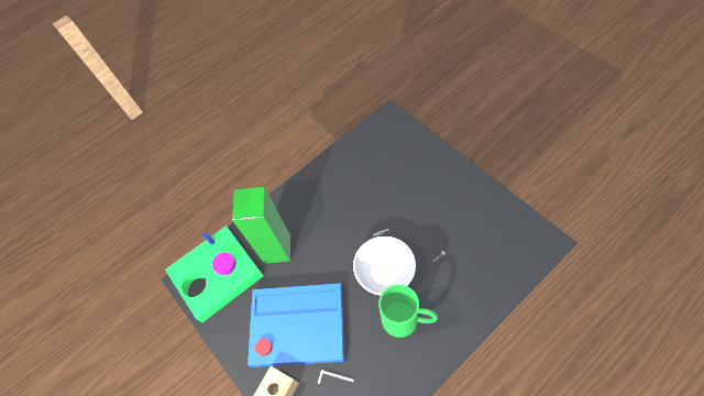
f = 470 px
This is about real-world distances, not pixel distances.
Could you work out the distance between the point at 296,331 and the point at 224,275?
Around 7.8 inches
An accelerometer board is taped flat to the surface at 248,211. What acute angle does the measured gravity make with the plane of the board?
Around 89 deg
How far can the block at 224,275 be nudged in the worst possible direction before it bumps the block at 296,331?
Around 0.8 inches
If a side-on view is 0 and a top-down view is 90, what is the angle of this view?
Around 61 deg
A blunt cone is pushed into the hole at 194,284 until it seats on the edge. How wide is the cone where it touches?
Around 2.1 inches
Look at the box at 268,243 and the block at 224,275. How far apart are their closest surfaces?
Around 0.7 inches
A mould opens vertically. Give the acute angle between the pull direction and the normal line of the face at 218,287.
Around 0 deg
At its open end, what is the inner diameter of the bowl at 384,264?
Around 4.7 inches
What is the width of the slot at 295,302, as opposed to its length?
Around 1.7 inches
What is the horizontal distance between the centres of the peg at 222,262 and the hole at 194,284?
Around 2.9 inches
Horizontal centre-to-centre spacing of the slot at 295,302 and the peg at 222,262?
Around 6.9 inches
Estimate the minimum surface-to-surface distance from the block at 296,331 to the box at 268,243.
Around 2.5 inches
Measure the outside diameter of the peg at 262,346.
Around 1.2 inches
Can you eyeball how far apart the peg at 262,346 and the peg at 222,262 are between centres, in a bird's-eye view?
Around 7.7 inches
